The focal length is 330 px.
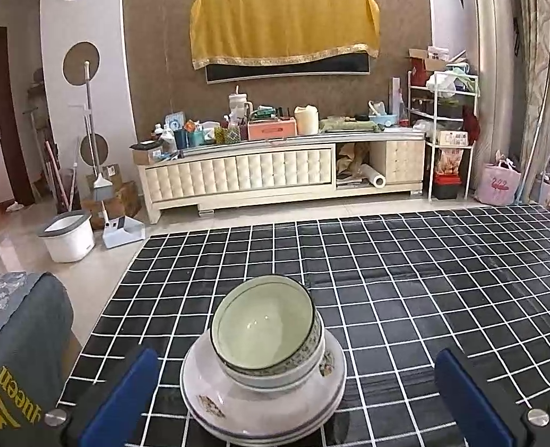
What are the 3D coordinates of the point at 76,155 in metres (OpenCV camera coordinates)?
(-1.466, -0.526, 2.050)

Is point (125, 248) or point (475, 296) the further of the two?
point (125, 248)

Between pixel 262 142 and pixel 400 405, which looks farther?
pixel 262 142

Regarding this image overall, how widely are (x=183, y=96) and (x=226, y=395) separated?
2.061m

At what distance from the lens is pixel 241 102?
1.844 m

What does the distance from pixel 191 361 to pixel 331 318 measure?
0.709 ft

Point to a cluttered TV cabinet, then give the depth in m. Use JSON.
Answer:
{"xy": [280, 165], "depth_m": 1.877}

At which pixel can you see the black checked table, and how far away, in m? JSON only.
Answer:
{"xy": [449, 288], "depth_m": 0.490}

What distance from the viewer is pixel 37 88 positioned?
2.541 m

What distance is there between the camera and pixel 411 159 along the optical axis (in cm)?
192.2

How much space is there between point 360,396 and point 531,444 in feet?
1.051

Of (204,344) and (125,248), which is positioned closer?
(204,344)

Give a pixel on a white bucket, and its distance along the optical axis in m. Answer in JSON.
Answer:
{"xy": [67, 234], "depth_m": 1.500}

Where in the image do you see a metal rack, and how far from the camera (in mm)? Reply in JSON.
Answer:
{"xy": [434, 146], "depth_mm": 1820}

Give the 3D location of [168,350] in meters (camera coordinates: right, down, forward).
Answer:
(-0.155, 0.179, 0.424)

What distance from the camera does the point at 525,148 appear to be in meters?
1.733

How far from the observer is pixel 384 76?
199.6 centimetres

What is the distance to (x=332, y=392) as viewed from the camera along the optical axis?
11.35 inches

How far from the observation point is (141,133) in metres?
2.093

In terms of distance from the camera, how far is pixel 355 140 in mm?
1816

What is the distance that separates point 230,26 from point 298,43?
17.22 inches
